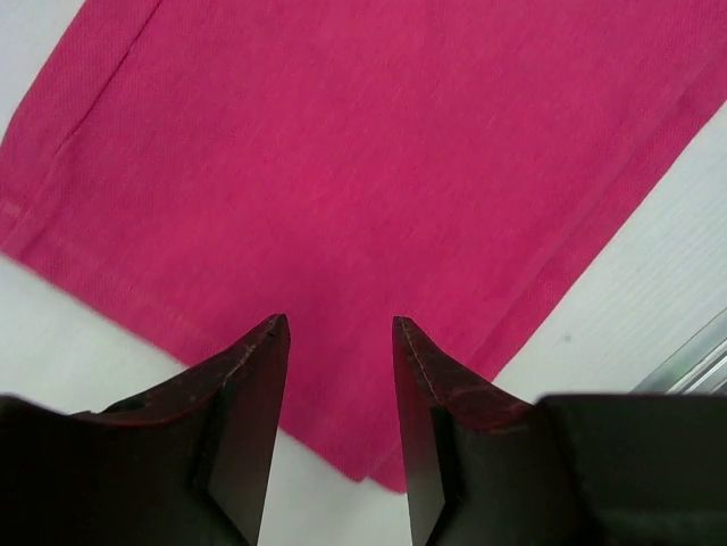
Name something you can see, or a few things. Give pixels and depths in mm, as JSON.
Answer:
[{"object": "trousers", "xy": [364, 171], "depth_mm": 191}]

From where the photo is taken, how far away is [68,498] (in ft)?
0.153

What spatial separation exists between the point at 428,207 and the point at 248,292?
89 millimetres

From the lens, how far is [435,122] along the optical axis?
0.616 ft

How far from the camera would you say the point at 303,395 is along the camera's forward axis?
0.214 m

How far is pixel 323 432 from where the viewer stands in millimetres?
219

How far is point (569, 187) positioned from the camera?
198 mm

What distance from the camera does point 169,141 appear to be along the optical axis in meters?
0.185

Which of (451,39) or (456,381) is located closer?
(456,381)

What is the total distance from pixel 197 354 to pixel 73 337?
2.28 inches

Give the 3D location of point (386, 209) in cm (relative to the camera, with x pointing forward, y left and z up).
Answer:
(19.5, -1.4, 2.9)

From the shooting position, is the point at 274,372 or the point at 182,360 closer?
the point at 274,372

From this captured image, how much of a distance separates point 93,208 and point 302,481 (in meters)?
0.162

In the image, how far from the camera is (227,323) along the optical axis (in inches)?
7.97

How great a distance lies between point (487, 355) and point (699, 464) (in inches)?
7.45

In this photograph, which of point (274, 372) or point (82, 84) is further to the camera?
point (82, 84)

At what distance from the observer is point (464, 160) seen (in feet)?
0.631

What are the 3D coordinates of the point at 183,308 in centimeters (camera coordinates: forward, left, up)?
(20.0, 7.7, -1.4)
